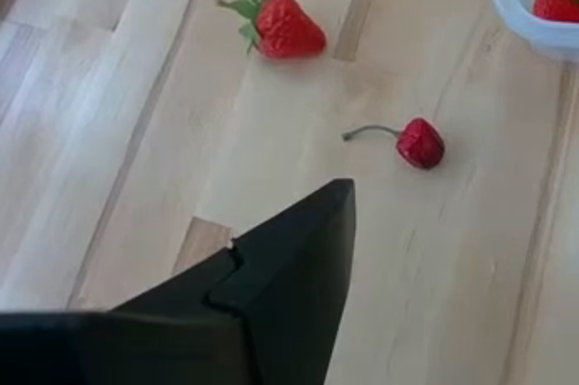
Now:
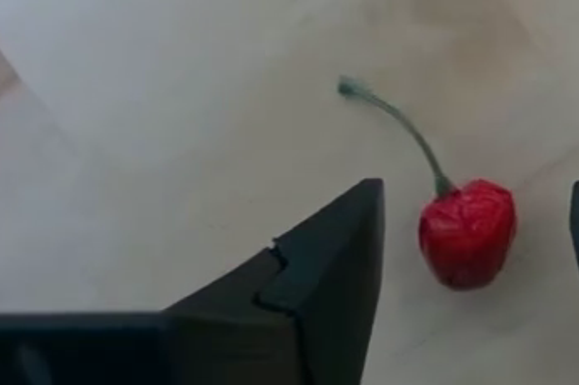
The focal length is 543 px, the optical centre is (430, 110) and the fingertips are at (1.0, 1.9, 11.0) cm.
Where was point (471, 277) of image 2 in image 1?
[431, 158]
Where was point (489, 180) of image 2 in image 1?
[415, 119]
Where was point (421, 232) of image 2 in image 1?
[400, 153]
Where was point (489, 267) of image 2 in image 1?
[437, 150]
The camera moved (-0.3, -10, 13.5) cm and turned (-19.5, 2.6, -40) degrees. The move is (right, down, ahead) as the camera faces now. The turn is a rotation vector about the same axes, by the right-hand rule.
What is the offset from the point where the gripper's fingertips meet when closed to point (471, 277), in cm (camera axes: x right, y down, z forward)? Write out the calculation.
Match in image 1: (431, 158)
Lens distortion: small
Corrected for the turn = (431, 158) rotated by (19.5, -2.6, 40) degrees = (440, -34)
Parallax in y = -34 − 277 = -311 px
Pixels from centre = -34 − 110 = -144 px
Depth = (focal length × move down − pixels from centre × move ahead) / parallax = (543 × (-10) − (-144) × 13.5) / (-311) = (-5430 − (-1944)) / (-311) = -3486 / (-311) = 11.2 cm
Right of the camera = (x − centre x) × depth / focal length = (471 − 430) × 11.2 / 543 = 0.8 cm
Down from the camera = (y − centre y) × depth / focal length = (277 − 110) × 11.2 / 543 = 3.4 cm
From the fingertips = (right, down, depth) − fingertips = (0.8, 3.4, 11.2) − (1.0, 1.9, 11.0) = (-0.2, 1.5, 0.2) cm
Between the fingers? maybe
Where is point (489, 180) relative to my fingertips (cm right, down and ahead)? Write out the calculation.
Match in image 1: (415, 119)
Lens distortion: small
Corrected for the turn = (415, 119) rotated by (19.5, -2.6, 40) degrees = (453, -78)
Parallax in y = -78 − 180 = -258 px
Pixels from centre = -78 − 110 = -188 px
Depth = (focal length × move down − pixels from centre × move ahead) / parallax = (543 × (-10) − (-188) × 13.5) / (-258) = (-5430 − (-2538)) / (-258) = -2892 / (-258) = 11.2 cm
Right of the camera = (x − centre x) × depth / focal length = (489 − 430) × 11.2 / 543 = 1.2 cm
Down from the camera = (y − centre y) × depth / focal length = (180 − 110) × 11.2 / 543 = 1.4 cm
From the fingertips = (right, down, depth) − fingertips = (1.2, 1.4, 11.2) − (1.0, 1.9, 11.0) = (0.2, -0.5, 0.2) cm
Between the fingers? yes
